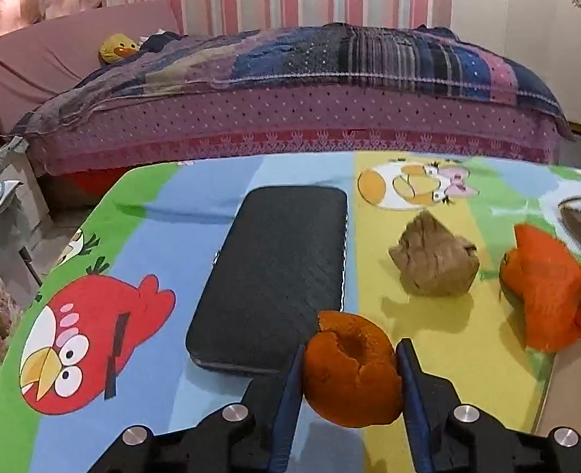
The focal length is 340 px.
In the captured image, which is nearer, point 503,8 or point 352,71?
point 352,71

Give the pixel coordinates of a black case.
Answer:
(273, 281)

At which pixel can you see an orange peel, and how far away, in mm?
[352, 376], 93 mm

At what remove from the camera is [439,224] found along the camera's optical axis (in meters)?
0.170

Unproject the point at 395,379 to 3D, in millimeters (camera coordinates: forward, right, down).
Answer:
(91, 31, 43)

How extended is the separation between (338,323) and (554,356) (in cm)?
13.2

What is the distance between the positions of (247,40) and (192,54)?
0.361 m

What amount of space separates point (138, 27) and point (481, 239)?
2.750 meters

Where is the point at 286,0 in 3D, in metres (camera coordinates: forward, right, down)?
(2.325, -0.129, -1.959)

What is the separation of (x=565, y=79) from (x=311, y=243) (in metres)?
2.690

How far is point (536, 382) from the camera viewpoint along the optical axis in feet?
0.423

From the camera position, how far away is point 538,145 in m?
0.794

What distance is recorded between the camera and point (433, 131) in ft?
2.914

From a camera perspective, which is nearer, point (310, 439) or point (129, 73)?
point (310, 439)

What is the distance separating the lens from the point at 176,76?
967mm

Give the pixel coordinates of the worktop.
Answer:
[103, 444]

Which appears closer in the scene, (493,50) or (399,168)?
(399,168)

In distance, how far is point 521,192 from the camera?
0.256 m

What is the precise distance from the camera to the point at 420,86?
82.4 centimetres

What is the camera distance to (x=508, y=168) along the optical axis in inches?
11.15
